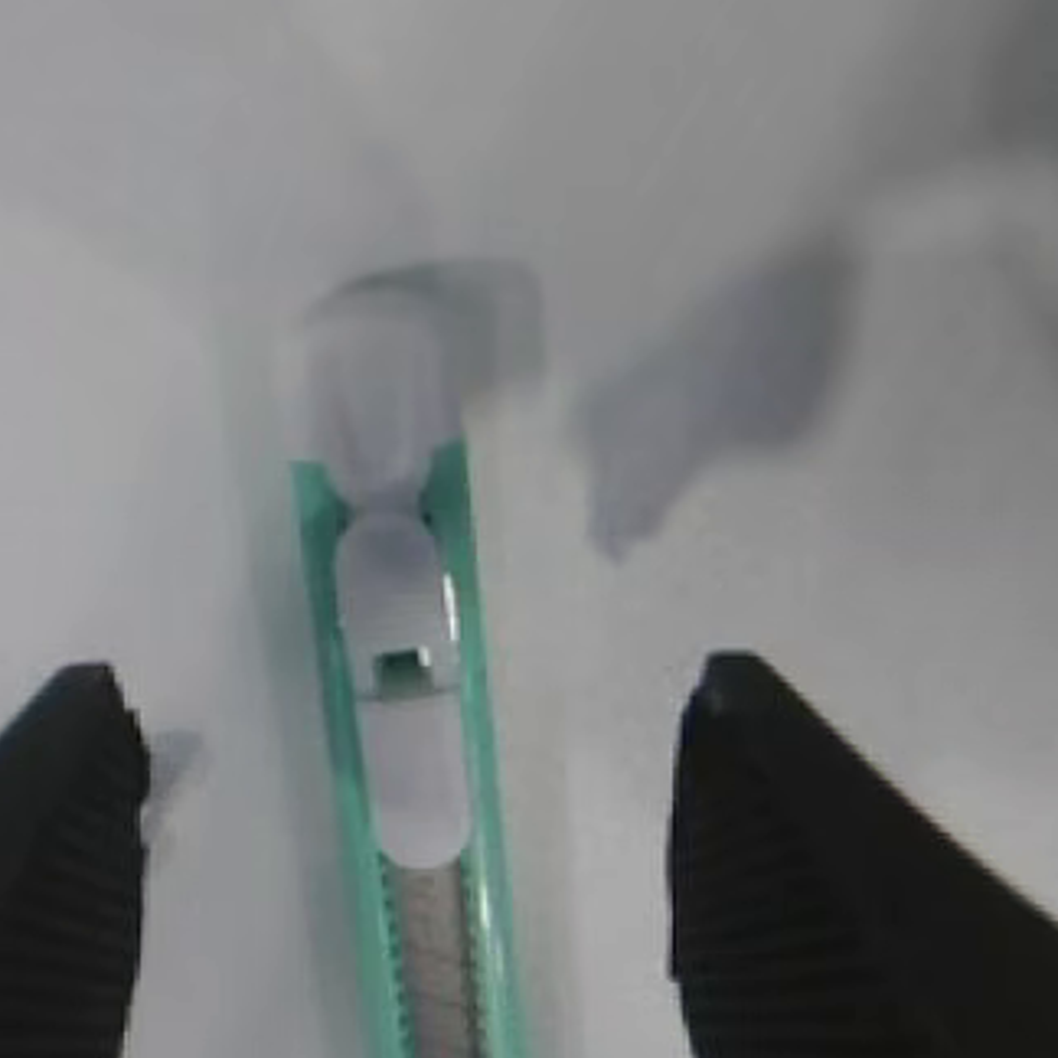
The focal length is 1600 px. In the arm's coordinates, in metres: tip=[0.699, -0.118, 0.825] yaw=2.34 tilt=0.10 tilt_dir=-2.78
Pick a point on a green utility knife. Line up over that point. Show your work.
Green utility knife: at (422, 909)
Where the gripper would land: (388, 611)
Gap right in the picture ≈ 0.003 m
Gap up in the picture ≈ -0.032 m
Picture right, in the arm's axes = (cos(yaw), sin(yaw)) = (cos(2.34), sin(2.34)) = (-0.696, 0.718)
Picture up, in the arm's axes = (-sin(yaw), cos(yaw)) = (-0.718, -0.696)
Move = gap right × picture right + gap up × picture up = 0.003 × (-0.696, 0.718) + (-0.032) × (-0.718, -0.696) = (0.021, 0.024) m
Target = tip + move = (0.699, -0.118) + (0.021, 0.024) = (0.720, -0.094) m
Distance to move = √(0.021² + 0.024²) = 0.032 m
Already lined up (within 0.02 m)? 0.032 ≥ 0.02, so no
